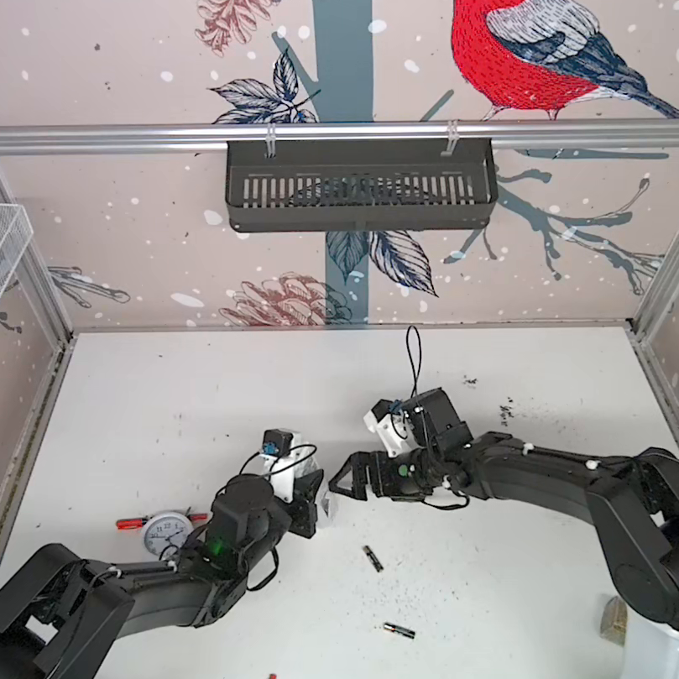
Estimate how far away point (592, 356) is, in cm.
120.2
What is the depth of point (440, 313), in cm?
126.7
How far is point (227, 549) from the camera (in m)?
0.702
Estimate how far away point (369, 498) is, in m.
0.860
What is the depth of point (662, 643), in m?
0.553
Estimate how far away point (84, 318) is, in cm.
129.0
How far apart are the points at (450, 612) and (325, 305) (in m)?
0.652
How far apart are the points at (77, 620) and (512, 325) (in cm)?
104.9
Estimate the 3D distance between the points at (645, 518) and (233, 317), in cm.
93.0
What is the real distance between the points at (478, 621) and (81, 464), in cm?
69.5
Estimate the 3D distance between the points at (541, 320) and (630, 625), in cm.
80.3
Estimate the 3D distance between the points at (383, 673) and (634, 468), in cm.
46.2
